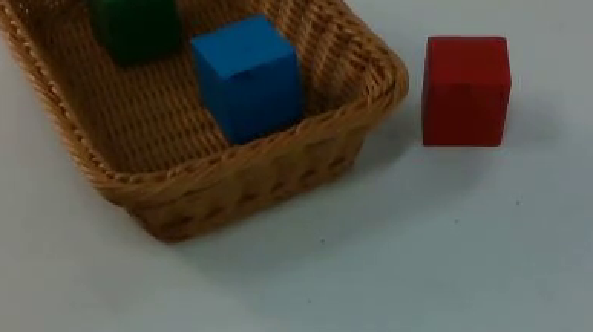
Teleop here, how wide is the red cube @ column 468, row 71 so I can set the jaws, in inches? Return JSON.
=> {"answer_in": 2.0}
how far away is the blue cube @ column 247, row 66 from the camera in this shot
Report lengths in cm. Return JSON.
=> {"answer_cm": 54.8}
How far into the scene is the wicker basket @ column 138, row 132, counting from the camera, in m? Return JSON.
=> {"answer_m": 0.597}
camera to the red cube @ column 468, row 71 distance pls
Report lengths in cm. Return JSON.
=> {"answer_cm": 56.0}
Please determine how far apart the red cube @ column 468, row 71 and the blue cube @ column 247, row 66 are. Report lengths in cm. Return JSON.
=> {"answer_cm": 13.2}
